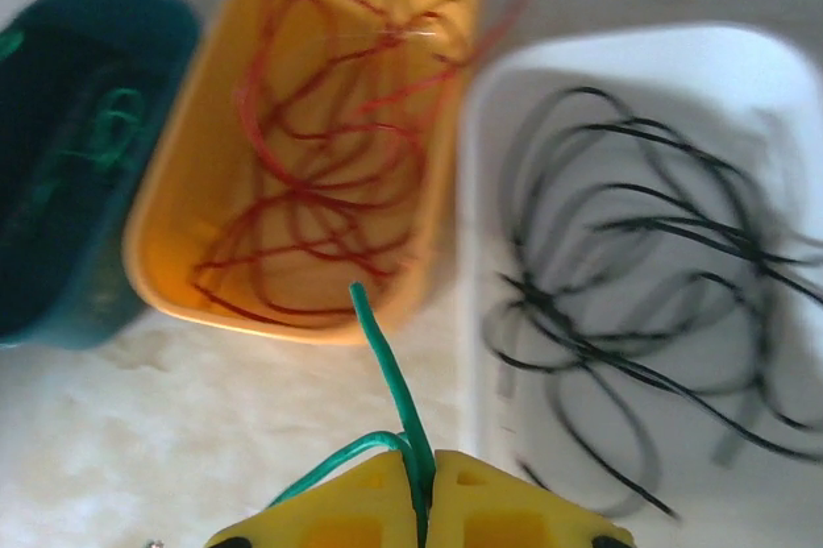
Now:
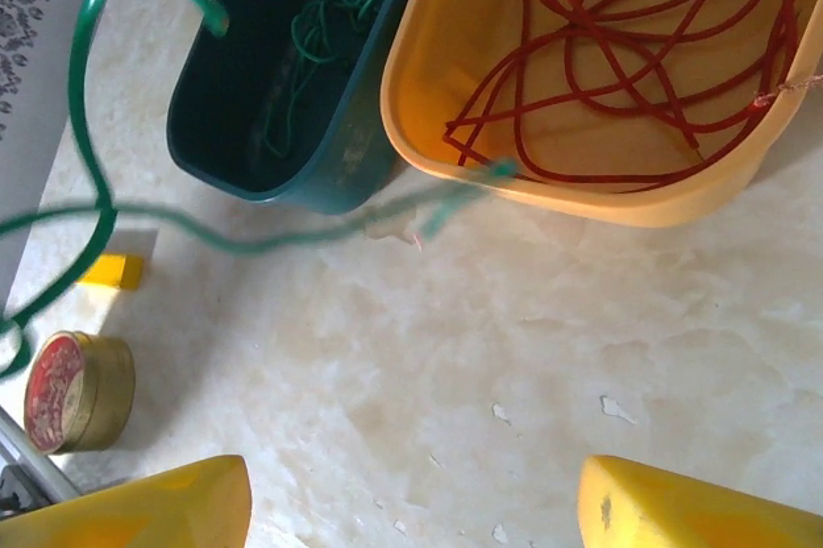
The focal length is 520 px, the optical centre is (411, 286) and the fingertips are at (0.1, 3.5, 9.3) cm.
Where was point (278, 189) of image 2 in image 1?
[20, 334]
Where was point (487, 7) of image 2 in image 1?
[225, 172]
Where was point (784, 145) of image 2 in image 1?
[439, 281]
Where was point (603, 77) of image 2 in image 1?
[318, 231]
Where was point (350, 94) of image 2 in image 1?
[95, 241]
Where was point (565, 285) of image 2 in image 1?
[301, 395]
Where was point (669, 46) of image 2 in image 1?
[363, 211]
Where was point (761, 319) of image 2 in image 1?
[435, 405]
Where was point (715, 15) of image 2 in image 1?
[394, 190]
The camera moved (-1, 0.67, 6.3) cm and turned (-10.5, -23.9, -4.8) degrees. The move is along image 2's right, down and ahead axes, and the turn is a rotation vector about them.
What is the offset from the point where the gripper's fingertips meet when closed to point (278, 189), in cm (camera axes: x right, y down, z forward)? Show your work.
In image 1: (20, 334)
Lens distortion: small
Corrected for the turn = (20, 334) rotated by (10.5, 23.9, 4.8) degrees = (291, 218)
Parallax in y = 218 - 189 = 29 px
Pixels from centre = 218 - 286 = -68 px
Depth = (focal length * move down - pixels from centre * move ahead) / parallax = (520 * 0.67 - (-68) * 6.3) / 29 = (348.4 - (-428.4)) / 29 = 776.8 / 29 = 26.8 cm
Right of the camera = (x - centre x) * depth / focal length = (278 - 411) * 26.8 / 520 = -6.9 cm
Down from the camera = (y - centre y) * depth / focal length = (189 - 286) * 26.8 / 520 = -5.0 cm
From the fingertips = (right, down, depth) - fingertips = (-6.9, -5.0, 26.8) - (0.1, 3.5, 9.3) = (-7.0, -8.5, 17.5) cm
Is that point where the fingertips would close? no
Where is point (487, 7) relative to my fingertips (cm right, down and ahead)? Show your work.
In image 1: (225, 172)
Lens distortion: small
Corrected for the turn = (225, 172) rotated by (10.5, 23.9, 4.8) degrees = (460, 69)
Parallax in y = 69 - 7 = 62 px
Pixels from centre = 69 - 286 = -217 px
Depth = (focal length * move down - pixels from centre * move ahead) / parallax = (520 * 0.67 - (-217) * 6.3) / 62 = (348.4 - (-1367.1)) / 62 = 1715.5 / 62 = 27.7 cm
Right of the camera = (x - centre x) * depth / focal length = (487 - 411) * 27.7 / 520 = 4.0 cm
Down from the camera = (y - centre y) * depth / focal length = (7 - 286) * 27.7 / 520 = -14.9 cm
From the fingertips = (right, down, depth) - fingertips = (4.0, -14.9, 27.7) - (0.1, 3.5, 9.3) = (3.9, -18.4, 18.4) cm
Is that point where the fingertips would close? no
